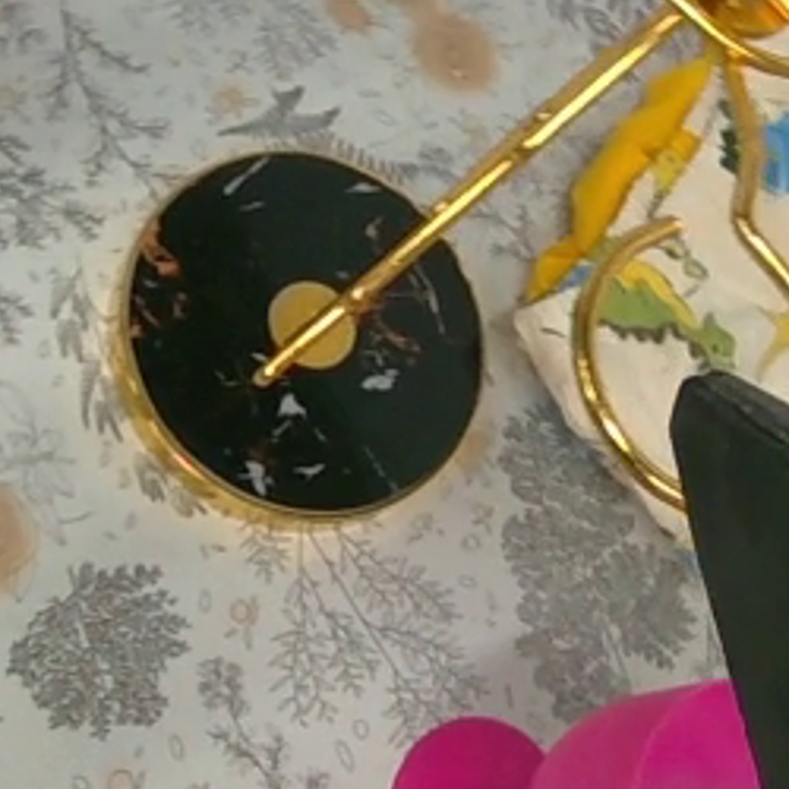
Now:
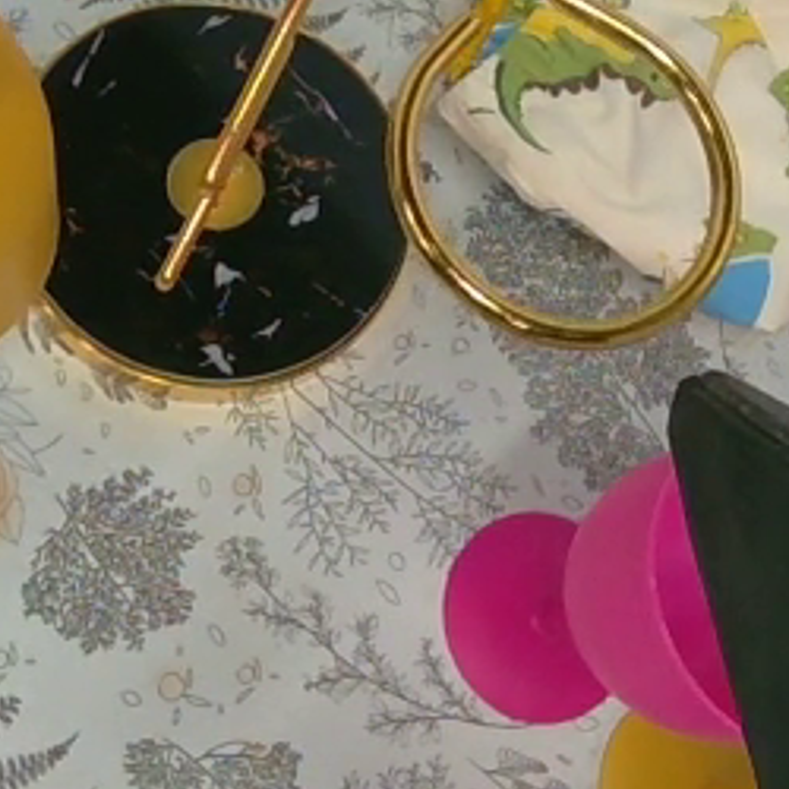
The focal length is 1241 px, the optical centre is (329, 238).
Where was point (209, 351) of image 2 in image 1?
[252, 468]
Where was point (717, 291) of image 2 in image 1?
hidden
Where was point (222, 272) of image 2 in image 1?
[289, 403]
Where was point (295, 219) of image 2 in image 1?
[369, 383]
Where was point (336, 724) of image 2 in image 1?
out of view
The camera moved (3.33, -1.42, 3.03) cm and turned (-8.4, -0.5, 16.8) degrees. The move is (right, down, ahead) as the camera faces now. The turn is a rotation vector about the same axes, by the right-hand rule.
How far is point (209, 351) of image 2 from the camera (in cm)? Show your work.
In image 1: (252, 468)
Lens distortion: small
Without the rotation = (252, 468) rotated by (8.4, 0.5, -16.8) degrees = (306, 297)
Parallax in x = 306 − 209 = 97 px
Pixels from centre = 306 − 329 = -23 px
Depth = (focal length × move right − pixels from centre × move ahead) / parallax = (1241 × 3.33 − (-23) × 3.03) / 97 = (4132.53 − (-69.69)) / 97 = 4202.22 / 97 = 43.3 cm
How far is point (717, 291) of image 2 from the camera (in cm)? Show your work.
In image 1: hidden, so can't triangulate
Depth ≈ 47.1 cm
